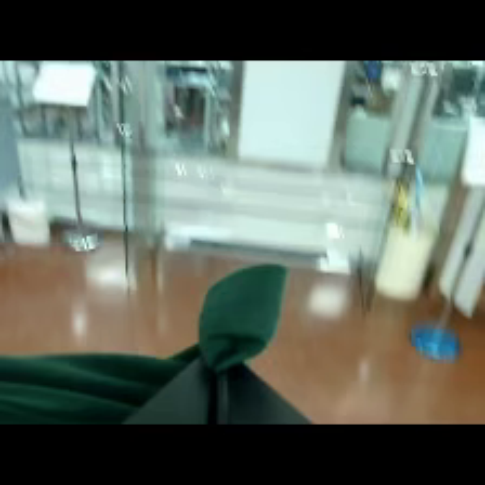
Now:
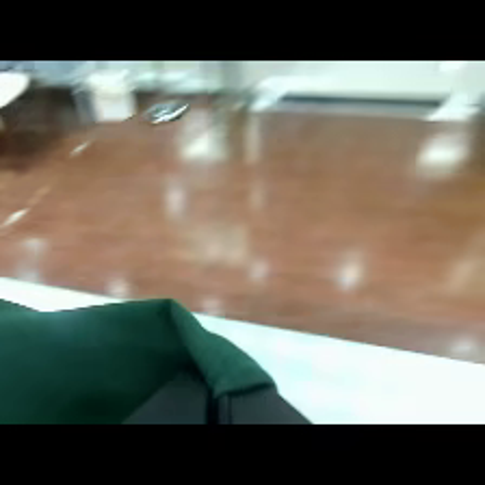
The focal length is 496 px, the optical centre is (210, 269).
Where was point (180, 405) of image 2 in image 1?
on the gripper
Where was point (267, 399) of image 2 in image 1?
on the gripper
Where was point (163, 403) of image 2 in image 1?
on the gripper
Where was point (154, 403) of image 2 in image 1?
on the gripper
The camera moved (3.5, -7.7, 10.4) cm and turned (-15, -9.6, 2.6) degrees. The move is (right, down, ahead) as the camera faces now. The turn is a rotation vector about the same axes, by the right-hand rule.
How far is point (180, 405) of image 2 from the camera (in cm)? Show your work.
Match in image 1: it moves with the camera, so can't triangulate
Depth ≈ 14.1 cm
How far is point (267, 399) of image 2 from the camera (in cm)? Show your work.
Match in image 1: it moves with the camera, so can't triangulate
Depth ≈ 14.7 cm
